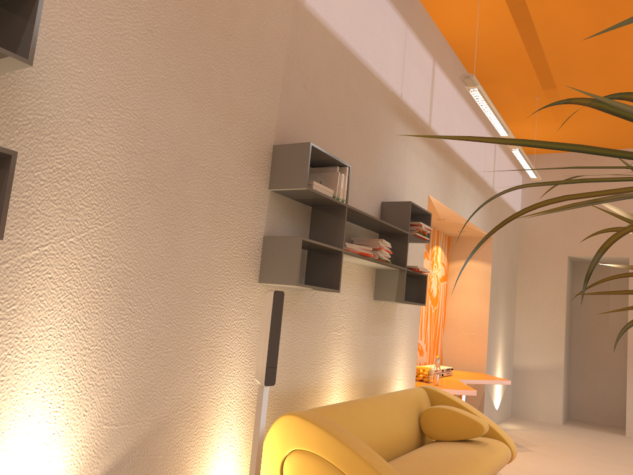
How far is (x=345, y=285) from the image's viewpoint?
3.90 m

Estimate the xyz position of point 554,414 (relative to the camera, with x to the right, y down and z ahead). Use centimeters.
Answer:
(367, 271, 843)

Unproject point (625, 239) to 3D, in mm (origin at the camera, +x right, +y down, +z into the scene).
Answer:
(4692, 33, 8314)

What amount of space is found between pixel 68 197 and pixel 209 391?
119 cm

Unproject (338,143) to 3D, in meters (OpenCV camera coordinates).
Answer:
(0.15, -0.65, 3.78)

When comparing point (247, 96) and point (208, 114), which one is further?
point (247, 96)

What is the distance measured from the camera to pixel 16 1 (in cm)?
173

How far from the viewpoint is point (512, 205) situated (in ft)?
28.2

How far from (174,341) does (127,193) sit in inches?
27.9

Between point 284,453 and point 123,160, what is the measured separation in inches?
64.3

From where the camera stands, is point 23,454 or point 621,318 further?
point 621,318

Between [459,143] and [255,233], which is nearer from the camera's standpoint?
[255,233]

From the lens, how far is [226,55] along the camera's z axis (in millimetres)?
2776

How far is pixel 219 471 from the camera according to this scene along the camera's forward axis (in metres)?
2.77

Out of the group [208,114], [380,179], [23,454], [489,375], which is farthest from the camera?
[489,375]

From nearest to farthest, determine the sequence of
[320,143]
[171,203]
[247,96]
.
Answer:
[171,203]
[247,96]
[320,143]

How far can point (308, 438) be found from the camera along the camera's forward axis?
2720 mm

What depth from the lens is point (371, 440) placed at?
3356mm

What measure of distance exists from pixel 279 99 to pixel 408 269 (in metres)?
1.77

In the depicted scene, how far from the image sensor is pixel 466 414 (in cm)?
392

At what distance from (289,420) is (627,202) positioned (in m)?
7.57

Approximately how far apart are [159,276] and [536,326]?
772cm

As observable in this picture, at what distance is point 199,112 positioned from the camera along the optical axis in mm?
2618
